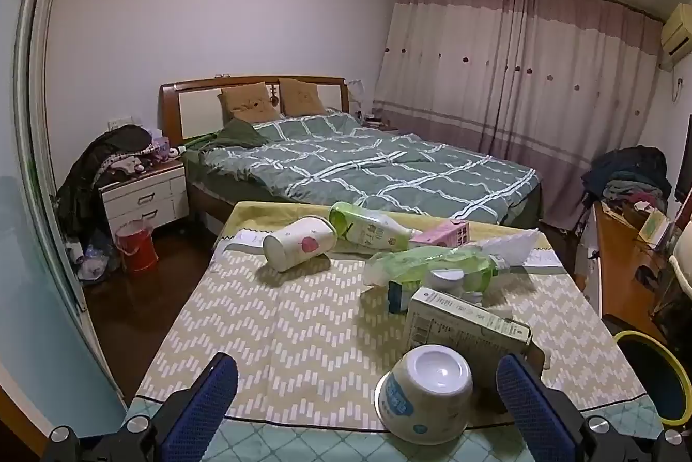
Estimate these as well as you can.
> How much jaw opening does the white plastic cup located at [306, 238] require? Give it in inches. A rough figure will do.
roughly 2 in
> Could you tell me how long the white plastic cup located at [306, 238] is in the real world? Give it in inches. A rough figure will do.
Maybe 4 in.
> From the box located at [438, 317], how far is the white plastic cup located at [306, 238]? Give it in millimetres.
roughly 226 mm
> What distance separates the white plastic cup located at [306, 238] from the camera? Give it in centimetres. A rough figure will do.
Depth: 44 cm.
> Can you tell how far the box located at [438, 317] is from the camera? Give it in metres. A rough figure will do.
It's roughly 0.30 m from the lens.
